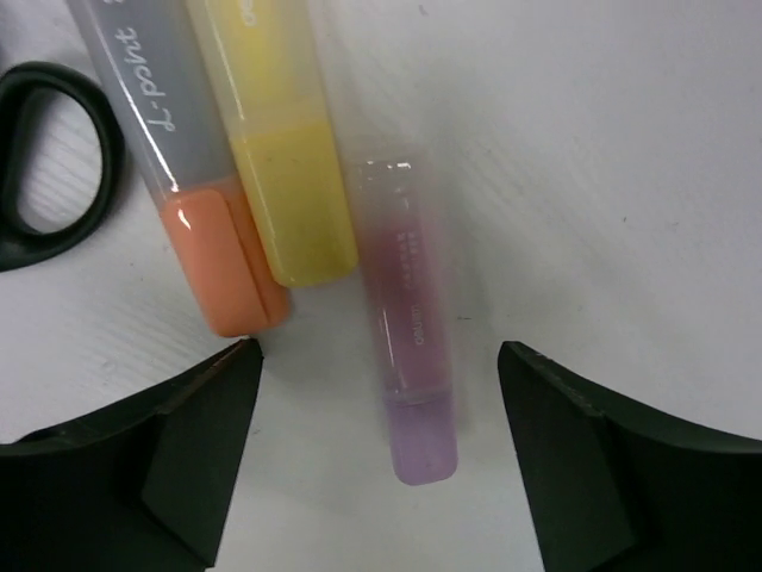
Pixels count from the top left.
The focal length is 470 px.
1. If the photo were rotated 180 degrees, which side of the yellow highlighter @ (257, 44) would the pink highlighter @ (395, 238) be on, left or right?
Left.
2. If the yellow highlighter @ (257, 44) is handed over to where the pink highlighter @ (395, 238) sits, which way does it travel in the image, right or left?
Right.
